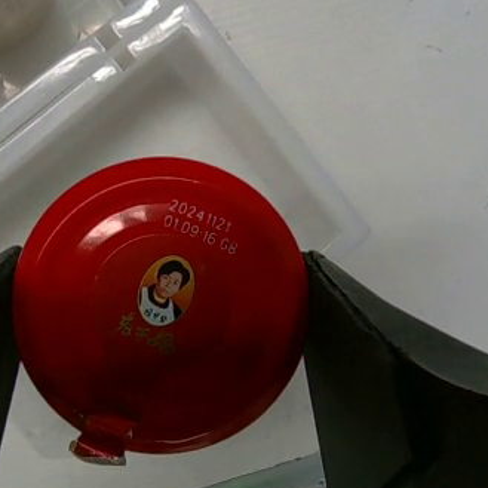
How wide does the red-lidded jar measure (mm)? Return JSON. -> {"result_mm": 63}
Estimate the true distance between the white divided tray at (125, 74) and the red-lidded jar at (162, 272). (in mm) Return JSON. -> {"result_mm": 118}
